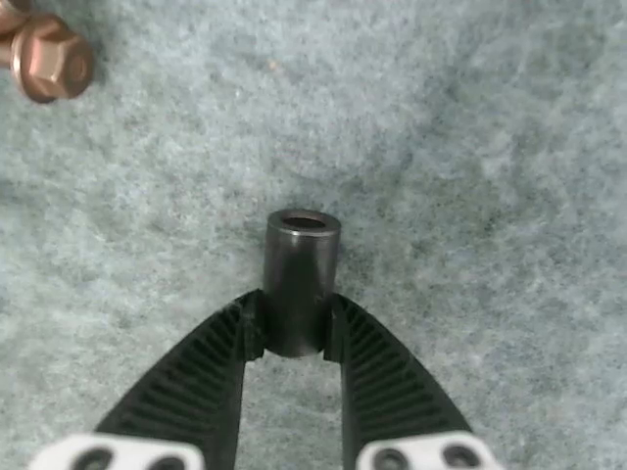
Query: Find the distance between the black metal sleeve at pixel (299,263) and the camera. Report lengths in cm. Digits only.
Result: 10.7
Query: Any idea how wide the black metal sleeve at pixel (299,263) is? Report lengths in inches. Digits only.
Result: 0.7
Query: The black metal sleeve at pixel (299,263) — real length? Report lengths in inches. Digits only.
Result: 1.5
